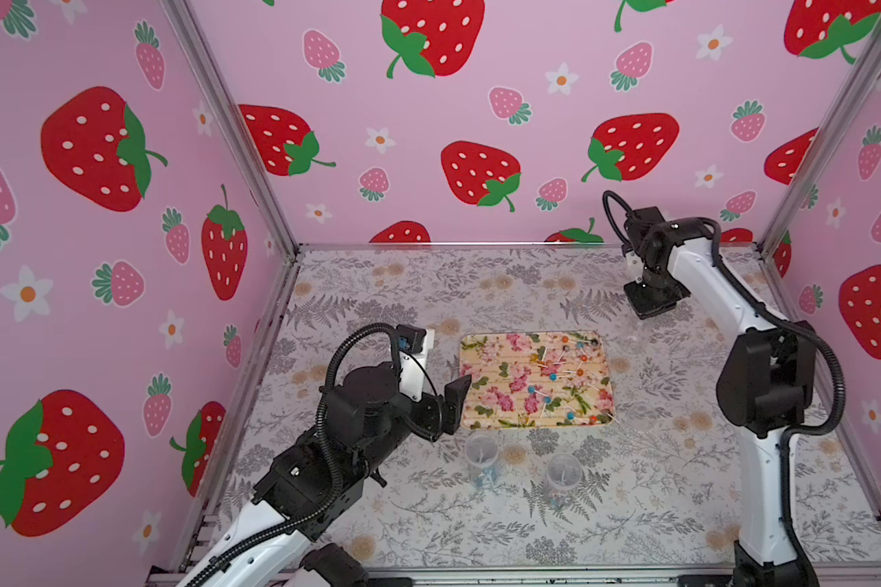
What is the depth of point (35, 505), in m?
0.594
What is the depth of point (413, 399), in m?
0.627
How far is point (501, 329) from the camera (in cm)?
108.8
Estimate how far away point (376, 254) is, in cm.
123.3
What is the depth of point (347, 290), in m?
1.151
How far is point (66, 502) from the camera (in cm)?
63.5
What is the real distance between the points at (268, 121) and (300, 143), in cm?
7.2
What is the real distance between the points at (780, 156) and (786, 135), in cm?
4.8
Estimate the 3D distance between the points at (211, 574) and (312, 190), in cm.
84.4
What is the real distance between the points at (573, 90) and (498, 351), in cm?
54.0
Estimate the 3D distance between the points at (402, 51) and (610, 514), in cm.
89.1
